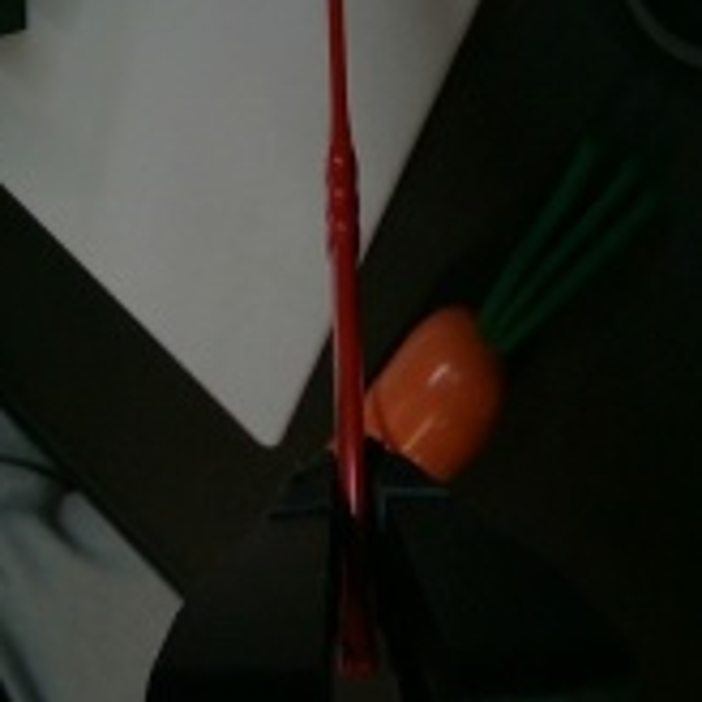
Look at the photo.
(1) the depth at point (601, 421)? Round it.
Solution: ~9 inches.
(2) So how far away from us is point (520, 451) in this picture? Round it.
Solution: ~10 inches.
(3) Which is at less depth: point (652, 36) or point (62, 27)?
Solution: Point (652, 36).
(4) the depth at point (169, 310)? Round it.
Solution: ~12 inches.
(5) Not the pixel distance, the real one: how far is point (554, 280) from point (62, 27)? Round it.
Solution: ~8 inches.
